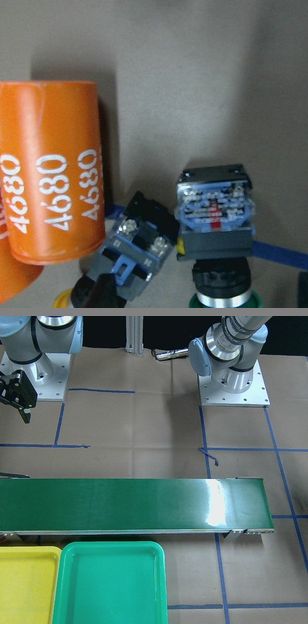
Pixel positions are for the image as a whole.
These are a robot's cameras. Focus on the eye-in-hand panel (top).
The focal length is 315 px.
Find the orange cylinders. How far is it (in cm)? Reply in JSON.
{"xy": [50, 170], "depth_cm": 13.2}
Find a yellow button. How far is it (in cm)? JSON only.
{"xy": [135, 245], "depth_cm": 14.6}
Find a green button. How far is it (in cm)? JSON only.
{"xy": [215, 218], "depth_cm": 14.5}
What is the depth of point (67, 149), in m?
0.13
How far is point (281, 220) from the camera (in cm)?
17.3
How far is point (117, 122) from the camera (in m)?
0.17
